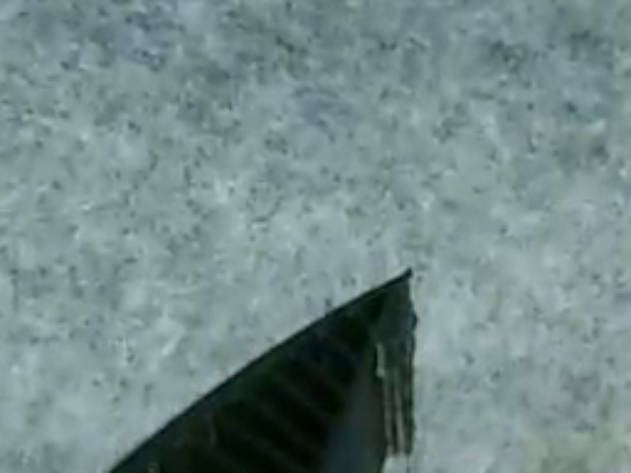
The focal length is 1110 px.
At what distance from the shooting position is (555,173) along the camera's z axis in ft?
0.457

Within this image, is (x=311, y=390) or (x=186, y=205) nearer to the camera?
(x=311, y=390)

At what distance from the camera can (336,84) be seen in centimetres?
13.9

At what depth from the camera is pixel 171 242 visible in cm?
14.6

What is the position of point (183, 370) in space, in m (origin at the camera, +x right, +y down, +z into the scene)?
(-0.017, 0.017, 0.151)

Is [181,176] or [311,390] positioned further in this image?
[181,176]

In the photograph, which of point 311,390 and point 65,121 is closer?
point 311,390

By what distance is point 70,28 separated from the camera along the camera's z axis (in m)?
0.140

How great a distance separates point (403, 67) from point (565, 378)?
4.6 centimetres

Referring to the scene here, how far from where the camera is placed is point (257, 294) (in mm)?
147

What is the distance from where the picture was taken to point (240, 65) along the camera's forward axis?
0.139 meters

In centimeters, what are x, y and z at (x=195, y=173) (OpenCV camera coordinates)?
(-1.5, -0.8, 14.3)

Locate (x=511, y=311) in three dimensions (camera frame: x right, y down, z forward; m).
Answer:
(0.026, 0.010, 0.144)

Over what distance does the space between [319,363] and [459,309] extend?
3.3 centimetres

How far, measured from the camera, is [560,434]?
14.8 cm

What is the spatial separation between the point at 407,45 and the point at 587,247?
0.115 ft

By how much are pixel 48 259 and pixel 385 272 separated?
0.043m

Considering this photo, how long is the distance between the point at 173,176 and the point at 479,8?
0.145 ft

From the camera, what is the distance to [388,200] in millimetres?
142

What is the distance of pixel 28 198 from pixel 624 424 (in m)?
0.083

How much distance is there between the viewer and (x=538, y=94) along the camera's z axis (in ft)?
0.449
